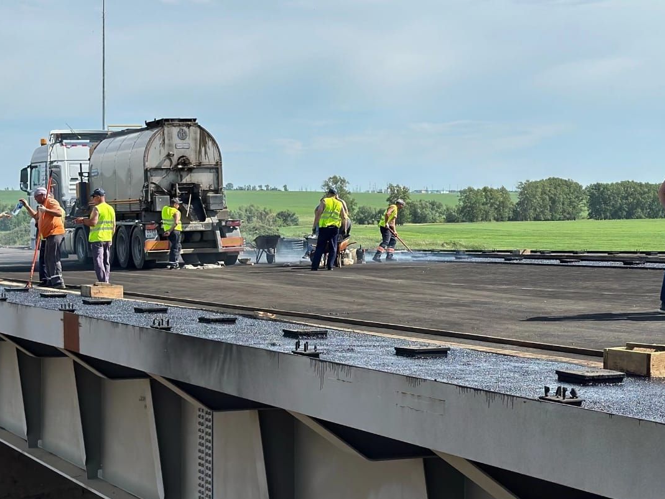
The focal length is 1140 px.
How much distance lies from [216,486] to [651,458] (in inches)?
210

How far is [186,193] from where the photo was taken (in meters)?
26.2

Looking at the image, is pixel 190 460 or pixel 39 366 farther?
pixel 39 366

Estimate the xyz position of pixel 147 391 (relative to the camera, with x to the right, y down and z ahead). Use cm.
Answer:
(-156, 120, 963)

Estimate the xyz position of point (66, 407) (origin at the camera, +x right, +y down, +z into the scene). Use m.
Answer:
(-2.74, 1.64, 11.78)

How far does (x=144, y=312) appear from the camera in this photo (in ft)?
31.1

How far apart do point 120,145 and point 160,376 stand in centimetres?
1974

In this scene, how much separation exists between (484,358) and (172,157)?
20.8 metres

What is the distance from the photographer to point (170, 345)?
798 cm

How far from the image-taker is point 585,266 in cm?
2139

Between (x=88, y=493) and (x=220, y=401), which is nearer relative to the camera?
(x=220, y=401)

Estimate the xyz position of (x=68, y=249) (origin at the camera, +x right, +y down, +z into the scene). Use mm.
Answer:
(-6745, 9, 29109)

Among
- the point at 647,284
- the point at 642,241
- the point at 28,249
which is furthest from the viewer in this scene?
the point at 642,241

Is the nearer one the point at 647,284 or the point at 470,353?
the point at 470,353

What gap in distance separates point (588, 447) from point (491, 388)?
690 millimetres

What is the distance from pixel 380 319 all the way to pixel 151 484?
2729mm

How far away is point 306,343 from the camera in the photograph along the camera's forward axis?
21.7 feet

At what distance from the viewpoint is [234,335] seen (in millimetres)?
7563

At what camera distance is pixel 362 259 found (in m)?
27.3

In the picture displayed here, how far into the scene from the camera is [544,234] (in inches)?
3037

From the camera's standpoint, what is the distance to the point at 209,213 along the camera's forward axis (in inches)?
1036

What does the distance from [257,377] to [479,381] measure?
209cm

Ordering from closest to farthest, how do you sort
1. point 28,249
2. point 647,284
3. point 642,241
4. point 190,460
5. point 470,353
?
1. point 470,353
2. point 190,460
3. point 647,284
4. point 28,249
5. point 642,241
